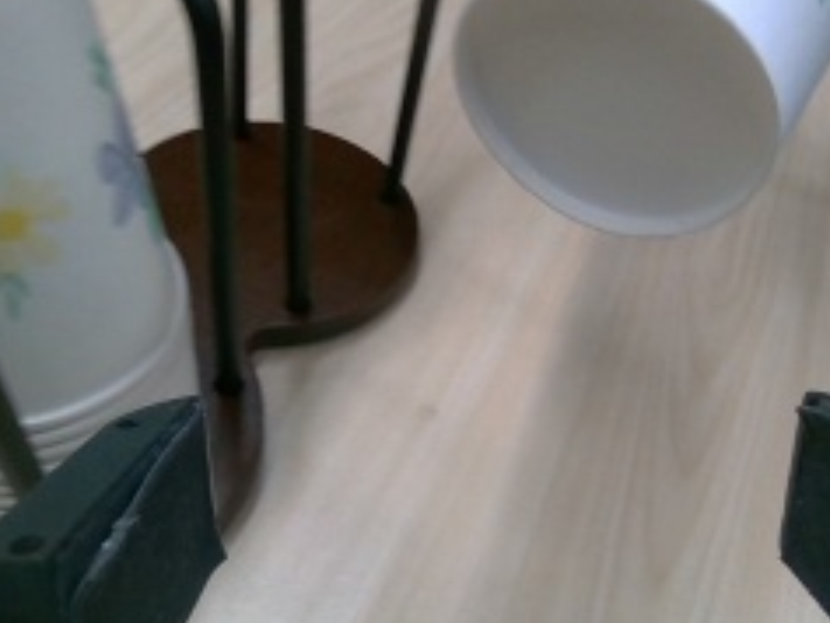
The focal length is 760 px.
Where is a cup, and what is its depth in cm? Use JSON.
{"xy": [642, 71], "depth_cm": 11.3}
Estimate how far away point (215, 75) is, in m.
0.140
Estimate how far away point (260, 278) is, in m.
0.242
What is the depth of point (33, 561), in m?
0.062
